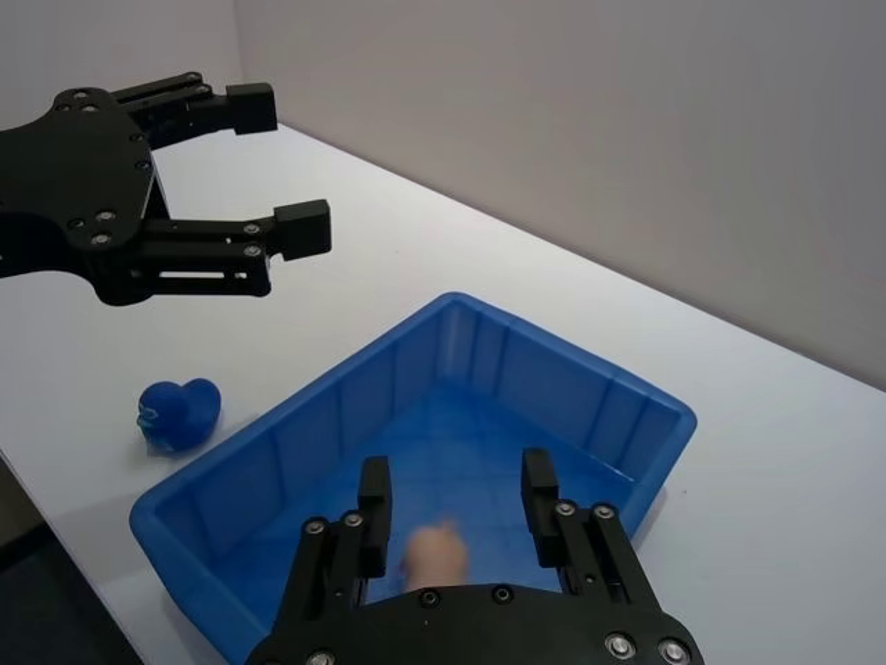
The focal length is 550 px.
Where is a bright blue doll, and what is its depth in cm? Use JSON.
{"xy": [180, 412], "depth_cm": 33.4}
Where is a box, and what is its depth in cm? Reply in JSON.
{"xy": [566, 348], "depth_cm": 34.7}
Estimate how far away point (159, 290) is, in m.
0.18
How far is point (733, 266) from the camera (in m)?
0.50
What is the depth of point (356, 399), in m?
0.33
